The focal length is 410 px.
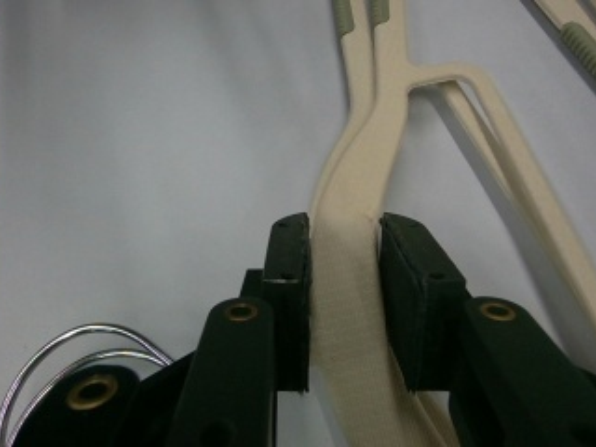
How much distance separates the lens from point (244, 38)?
0.169m

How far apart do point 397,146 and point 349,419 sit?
0.230ft

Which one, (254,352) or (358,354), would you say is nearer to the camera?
(254,352)

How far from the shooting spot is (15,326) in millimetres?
131

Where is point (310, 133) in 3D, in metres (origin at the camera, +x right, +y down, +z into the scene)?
(0.004, -0.032, 0.143)

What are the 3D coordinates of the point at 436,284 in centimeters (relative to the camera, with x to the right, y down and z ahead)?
(2.4, 1.1, 7.0)

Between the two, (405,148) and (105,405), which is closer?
(105,405)

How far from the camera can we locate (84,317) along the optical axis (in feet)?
0.420

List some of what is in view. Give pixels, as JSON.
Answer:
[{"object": "cream hanger", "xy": [354, 308]}]

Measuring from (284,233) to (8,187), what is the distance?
4.93 inches

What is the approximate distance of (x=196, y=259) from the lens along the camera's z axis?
13.0cm

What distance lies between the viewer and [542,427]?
44 millimetres

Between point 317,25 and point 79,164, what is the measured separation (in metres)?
0.109

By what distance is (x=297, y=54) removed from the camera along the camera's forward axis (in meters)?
0.160

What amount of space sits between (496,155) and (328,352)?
7.2 cm

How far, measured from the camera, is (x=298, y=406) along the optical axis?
0.290ft

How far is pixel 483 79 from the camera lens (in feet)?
0.405

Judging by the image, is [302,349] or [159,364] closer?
[302,349]
